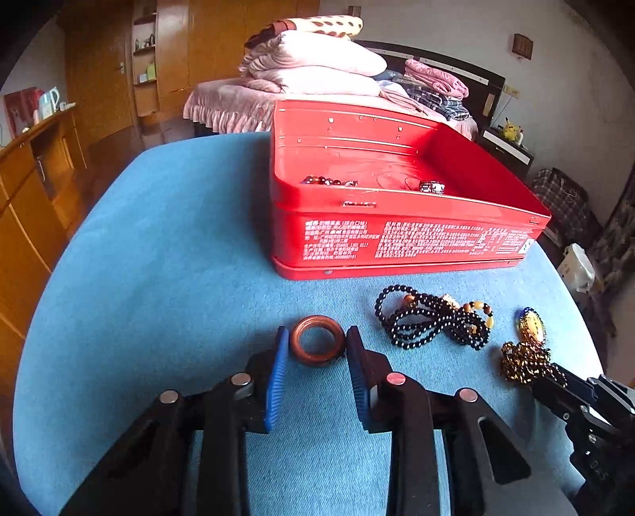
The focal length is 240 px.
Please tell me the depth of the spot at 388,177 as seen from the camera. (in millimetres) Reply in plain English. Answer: From where the picture was taken, the spot at 388,177 is about 265 mm away.
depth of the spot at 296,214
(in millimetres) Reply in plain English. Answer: The z-distance from the camera to the spot at 296,214 is 116 mm.
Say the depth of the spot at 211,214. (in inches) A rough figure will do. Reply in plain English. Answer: The z-distance from the camera to the spot at 211,214 is 8 in.
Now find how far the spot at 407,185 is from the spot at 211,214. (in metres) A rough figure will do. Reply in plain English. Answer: Between the spot at 211,214 and the spot at 407,185, the distance is 0.21 m.
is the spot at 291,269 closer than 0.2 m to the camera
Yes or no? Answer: Yes.
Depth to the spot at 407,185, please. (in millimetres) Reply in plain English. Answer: The spot at 407,185 sits 258 mm from the camera.
